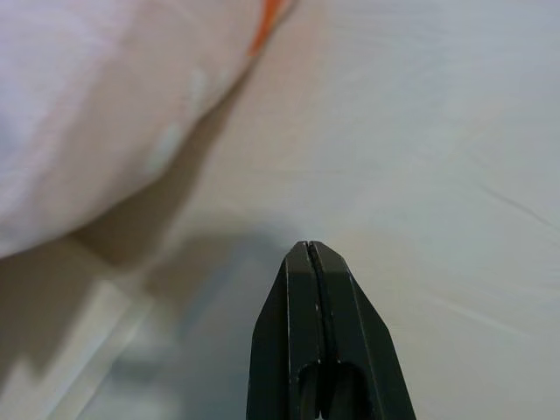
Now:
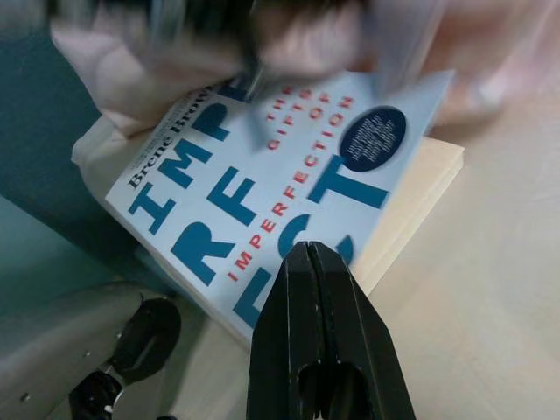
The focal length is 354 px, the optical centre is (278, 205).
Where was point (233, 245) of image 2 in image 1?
out of view
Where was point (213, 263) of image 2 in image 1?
out of view
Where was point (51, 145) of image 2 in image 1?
out of view
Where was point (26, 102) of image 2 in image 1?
out of view
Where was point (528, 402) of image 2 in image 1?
out of view
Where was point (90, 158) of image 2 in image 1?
out of view
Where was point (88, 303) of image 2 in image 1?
out of view
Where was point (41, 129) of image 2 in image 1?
out of view
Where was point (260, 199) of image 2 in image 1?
out of view
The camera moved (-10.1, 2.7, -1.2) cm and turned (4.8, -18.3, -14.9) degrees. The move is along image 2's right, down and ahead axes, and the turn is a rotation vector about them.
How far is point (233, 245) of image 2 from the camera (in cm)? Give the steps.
In image 1: out of view, so can't triangulate
Depth by eye ≈ 17.2 cm
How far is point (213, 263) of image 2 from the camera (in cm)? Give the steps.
In image 1: out of view, so can't triangulate
Depth by eye ≈ 17.4 cm
